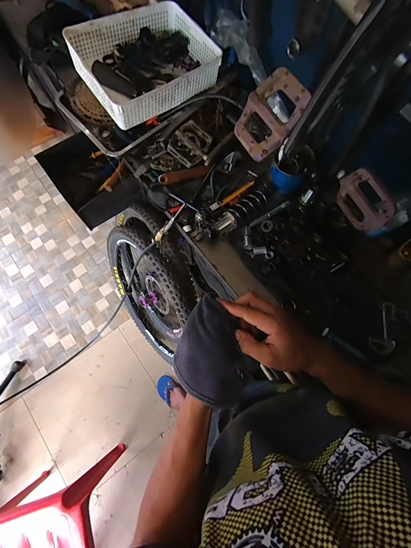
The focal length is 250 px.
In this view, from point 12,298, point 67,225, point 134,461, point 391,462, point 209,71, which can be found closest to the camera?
point 391,462

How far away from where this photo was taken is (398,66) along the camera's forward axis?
25.6 cm

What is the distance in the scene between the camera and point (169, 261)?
0.908m

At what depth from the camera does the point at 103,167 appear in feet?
3.538

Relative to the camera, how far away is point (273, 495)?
22.4 centimetres

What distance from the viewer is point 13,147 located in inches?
71.35

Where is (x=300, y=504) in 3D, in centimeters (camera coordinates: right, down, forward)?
(7.8, 19.1, 20.9)

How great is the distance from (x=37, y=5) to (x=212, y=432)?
159.1 cm

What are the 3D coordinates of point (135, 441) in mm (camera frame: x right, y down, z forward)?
(-361, 867, 1312)

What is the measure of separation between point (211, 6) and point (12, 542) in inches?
66.44

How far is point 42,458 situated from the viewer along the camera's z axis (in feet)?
4.258

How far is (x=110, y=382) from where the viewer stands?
4.550ft

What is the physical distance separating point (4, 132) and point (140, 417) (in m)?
2.083

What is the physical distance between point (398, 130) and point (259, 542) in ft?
2.201

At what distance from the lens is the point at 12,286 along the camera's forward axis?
5.008ft

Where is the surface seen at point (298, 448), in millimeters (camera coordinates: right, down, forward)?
(111, 207, 300)

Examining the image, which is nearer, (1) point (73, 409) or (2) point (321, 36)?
(2) point (321, 36)

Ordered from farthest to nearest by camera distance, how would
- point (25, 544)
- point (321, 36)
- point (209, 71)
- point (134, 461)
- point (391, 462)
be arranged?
point (134, 461)
point (25, 544)
point (209, 71)
point (321, 36)
point (391, 462)

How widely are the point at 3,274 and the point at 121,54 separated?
1.454m

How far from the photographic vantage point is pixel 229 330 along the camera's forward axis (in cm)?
36.5

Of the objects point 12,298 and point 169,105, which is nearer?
point 169,105

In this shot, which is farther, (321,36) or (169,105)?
(169,105)

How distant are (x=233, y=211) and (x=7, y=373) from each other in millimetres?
1479
